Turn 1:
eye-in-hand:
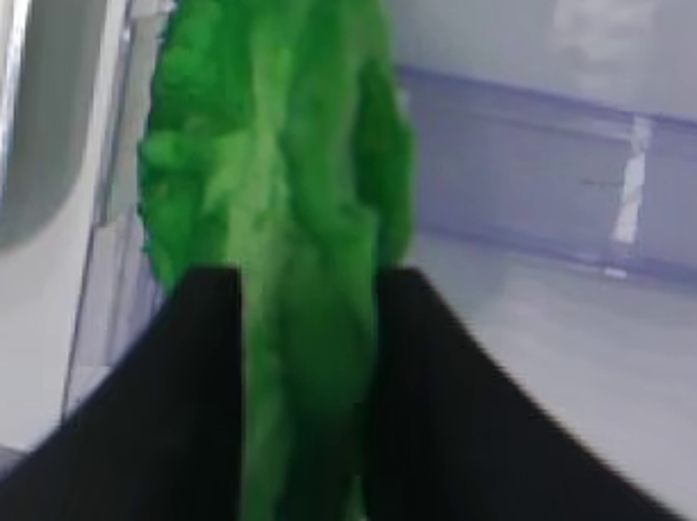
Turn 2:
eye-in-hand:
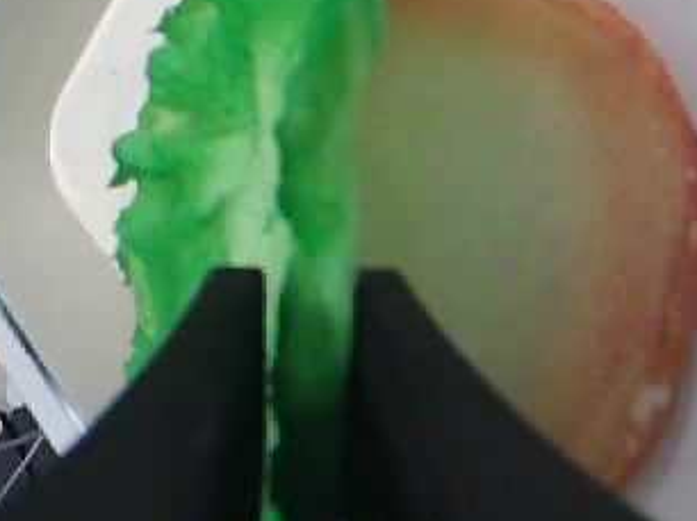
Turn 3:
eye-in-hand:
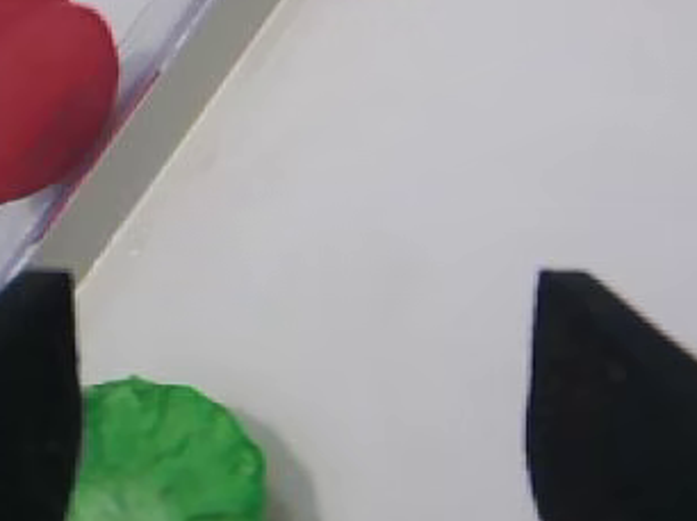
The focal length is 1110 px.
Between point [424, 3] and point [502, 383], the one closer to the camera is point [502, 383].
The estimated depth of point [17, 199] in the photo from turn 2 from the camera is 24.6 centimetres.
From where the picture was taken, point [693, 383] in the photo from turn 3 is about 9.4 centimetres away.
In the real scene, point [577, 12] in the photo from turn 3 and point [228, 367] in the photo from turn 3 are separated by 17.2 centimetres, point to point.
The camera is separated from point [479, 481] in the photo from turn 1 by 7.9 centimetres.
